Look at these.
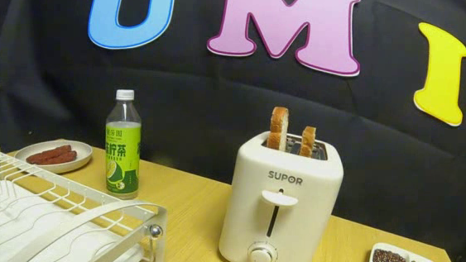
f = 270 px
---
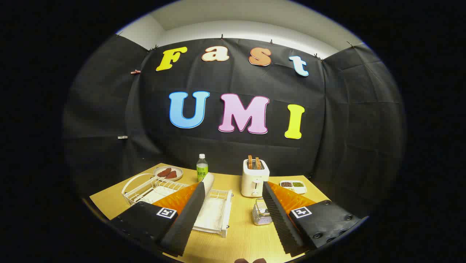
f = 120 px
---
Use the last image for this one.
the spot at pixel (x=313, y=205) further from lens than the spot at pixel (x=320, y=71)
No.

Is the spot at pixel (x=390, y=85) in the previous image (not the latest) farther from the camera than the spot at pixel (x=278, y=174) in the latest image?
No.

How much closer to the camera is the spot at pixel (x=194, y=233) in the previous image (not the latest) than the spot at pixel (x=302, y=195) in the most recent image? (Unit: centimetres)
11.9 centimetres.

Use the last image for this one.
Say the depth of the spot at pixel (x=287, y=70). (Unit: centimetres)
78.0 centimetres.

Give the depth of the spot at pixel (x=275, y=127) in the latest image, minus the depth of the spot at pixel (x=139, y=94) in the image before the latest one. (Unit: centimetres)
14.3 centimetres.

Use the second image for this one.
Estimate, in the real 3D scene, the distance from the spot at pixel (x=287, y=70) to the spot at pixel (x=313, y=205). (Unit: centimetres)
105.2 centimetres.

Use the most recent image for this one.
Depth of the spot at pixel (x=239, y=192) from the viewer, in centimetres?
55.9 centimetres.

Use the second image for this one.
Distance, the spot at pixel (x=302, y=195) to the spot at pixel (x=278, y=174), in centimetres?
37.8 centimetres.

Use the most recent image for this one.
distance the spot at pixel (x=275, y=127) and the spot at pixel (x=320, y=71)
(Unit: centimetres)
87.1 centimetres.

